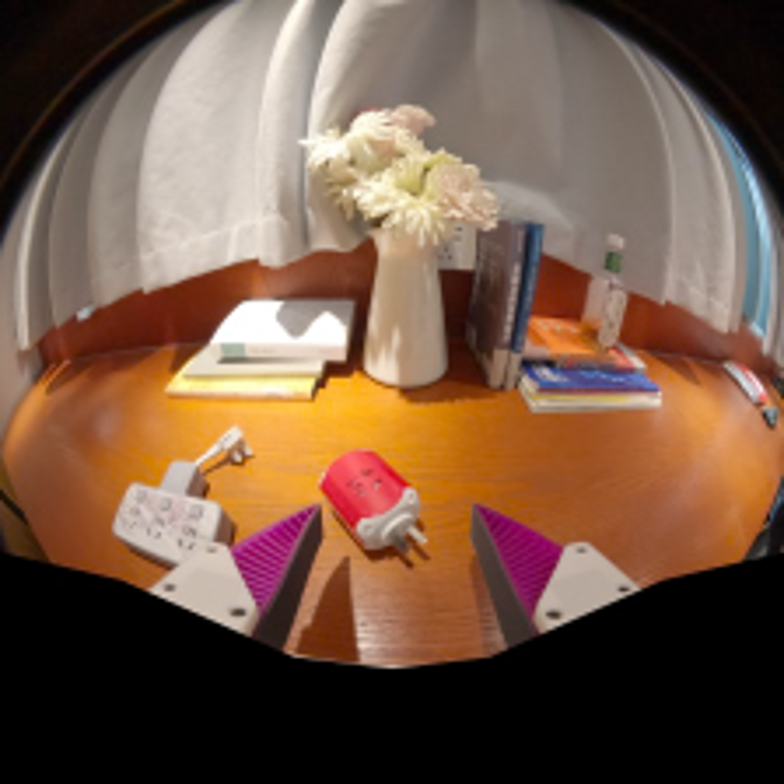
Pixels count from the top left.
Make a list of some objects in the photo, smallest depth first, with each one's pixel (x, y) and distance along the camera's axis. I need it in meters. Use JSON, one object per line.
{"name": "white power strip", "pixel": [582, 579], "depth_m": 0.071}
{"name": "white power strip", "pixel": [166, 526], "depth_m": 0.201}
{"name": "blue book", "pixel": [533, 232], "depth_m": 0.303}
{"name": "dark upright book", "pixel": [498, 253], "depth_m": 0.364}
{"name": "clear glass bottle", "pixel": [603, 309], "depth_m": 0.394}
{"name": "white vase", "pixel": [404, 344], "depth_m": 0.410}
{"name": "blue book", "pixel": [537, 376], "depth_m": 0.417}
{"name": "yellow book", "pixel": [183, 386], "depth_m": 0.418}
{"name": "white book", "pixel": [201, 365], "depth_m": 0.445}
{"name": "white book", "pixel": [292, 327], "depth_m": 0.452}
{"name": "white wall outlet", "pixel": [460, 250], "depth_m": 0.453}
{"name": "orange book", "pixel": [565, 341], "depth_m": 0.457}

